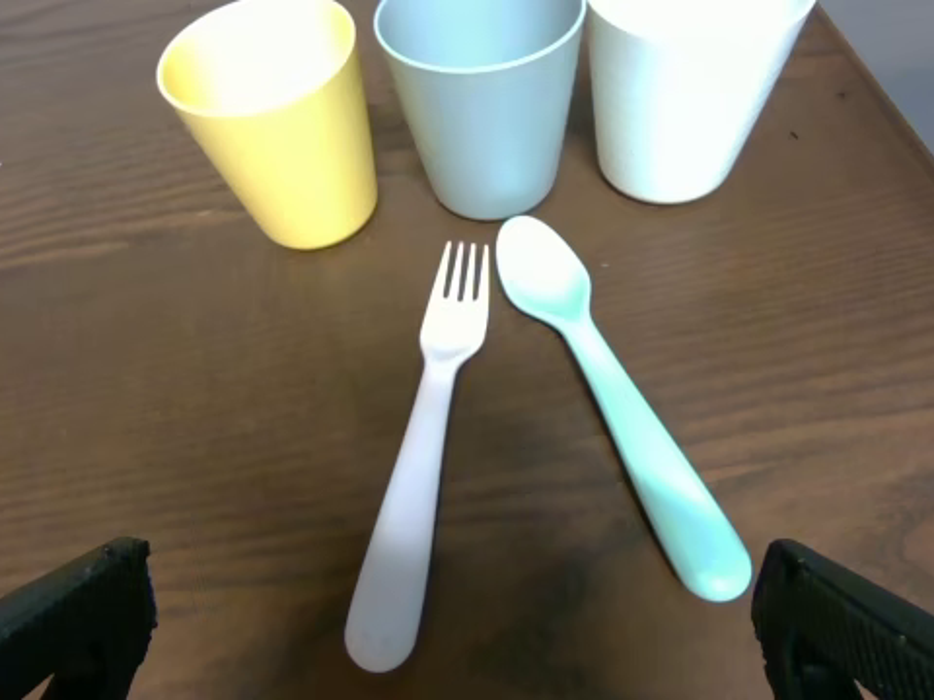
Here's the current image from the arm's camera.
Prompt: In a vertically flipped version of this photo, is the yellow cup seen at (259, 76) on the right or left?
Response: left

Prompt: If the image's left-right axis were reversed, which side of the yellow cup seen at (259, 76) would the grey cup seen at (481, 51) be on: left or right?
Response: left

